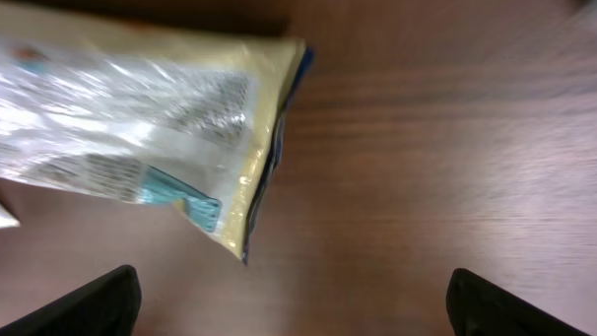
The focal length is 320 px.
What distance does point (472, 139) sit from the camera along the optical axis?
0.190m

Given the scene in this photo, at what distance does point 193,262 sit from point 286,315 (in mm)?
108

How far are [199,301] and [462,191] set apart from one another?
28.2cm

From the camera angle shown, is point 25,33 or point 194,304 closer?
point 25,33

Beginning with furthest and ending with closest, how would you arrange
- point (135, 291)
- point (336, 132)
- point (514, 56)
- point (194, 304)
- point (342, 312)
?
point (194, 304)
point (342, 312)
point (336, 132)
point (514, 56)
point (135, 291)

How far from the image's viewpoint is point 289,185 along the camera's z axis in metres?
0.234

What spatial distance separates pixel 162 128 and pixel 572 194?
0.840 feet

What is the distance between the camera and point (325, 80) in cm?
18.6

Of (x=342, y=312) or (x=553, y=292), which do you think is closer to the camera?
(x=553, y=292)

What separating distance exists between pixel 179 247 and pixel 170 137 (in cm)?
14.0

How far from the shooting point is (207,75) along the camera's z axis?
16.8 centimetres

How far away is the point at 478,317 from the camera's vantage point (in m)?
0.081

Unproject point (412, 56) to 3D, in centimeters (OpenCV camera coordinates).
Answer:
(6.1, -5.9, 17.1)

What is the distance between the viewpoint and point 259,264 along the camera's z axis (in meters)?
0.289

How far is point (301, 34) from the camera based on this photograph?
17.5 centimetres

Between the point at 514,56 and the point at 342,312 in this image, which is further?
the point at 342,312

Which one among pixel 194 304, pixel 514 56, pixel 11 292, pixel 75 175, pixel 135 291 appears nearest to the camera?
pixel 135 291

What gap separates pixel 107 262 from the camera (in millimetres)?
335

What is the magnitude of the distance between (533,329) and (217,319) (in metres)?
0.352

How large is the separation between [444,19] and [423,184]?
10.1 centimetres

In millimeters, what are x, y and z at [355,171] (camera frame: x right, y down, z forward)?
(38, 3, 217)

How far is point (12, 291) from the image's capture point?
0.415m

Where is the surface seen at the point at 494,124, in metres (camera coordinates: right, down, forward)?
(0.111, -0.025, 0.183)
